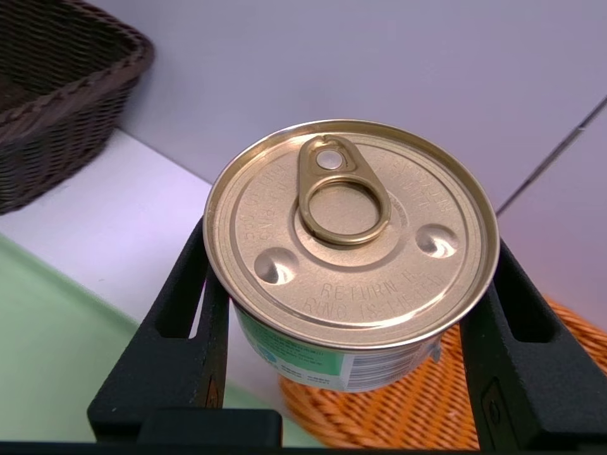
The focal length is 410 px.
viewer distance to the spot at (x=186, y=371): 7.5 cm.
viewer distance to the spot at (x=604, y=212): 27.5 cm.
viewer distance to the spot at (x=467, y=256): 9.4 cm.
